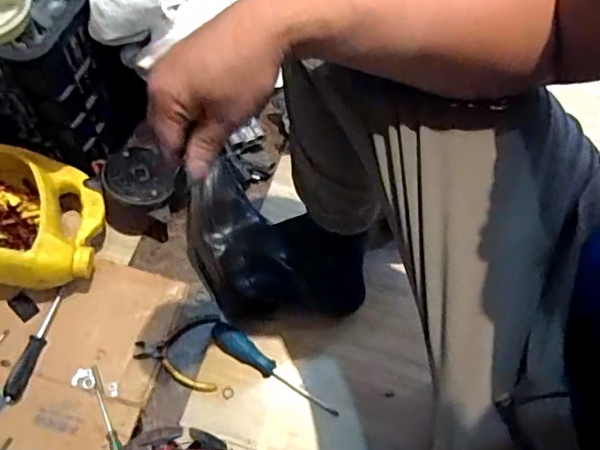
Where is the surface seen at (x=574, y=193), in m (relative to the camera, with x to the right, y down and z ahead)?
(0.220, -0.025, 0.444)

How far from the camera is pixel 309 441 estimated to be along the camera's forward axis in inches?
28.84

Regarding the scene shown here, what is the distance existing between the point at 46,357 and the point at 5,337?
64 millimetres

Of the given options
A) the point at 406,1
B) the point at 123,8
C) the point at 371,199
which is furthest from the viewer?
the point at 123,8

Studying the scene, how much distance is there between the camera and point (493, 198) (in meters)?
0.432

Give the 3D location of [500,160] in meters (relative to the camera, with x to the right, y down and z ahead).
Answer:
(0.158, -0.051, 0.439)

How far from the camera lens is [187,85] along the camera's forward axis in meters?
0.360

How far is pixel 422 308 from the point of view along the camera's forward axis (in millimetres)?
429

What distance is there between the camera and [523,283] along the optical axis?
16.32 inches

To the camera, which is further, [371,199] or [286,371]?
[286,371]

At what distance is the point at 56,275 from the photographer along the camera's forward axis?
0.717 m

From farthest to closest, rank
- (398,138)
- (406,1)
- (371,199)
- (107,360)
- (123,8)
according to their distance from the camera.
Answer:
(107,360), (123,8), (371,199), (398,138), (406,1)

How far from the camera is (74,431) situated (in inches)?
27.79

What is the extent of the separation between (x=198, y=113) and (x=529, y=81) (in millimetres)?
235

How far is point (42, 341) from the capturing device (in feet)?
2.413

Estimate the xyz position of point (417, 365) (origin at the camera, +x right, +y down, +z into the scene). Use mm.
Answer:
(163, 194, 774)

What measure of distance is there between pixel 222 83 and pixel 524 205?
24.6 cm

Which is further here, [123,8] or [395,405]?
[395,405]

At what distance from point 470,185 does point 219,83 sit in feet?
0.677

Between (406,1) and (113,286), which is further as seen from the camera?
(113,286)

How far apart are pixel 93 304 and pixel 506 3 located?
0.632m

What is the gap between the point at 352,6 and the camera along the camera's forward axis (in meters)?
0.360

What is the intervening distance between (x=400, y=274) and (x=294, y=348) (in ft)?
0.627
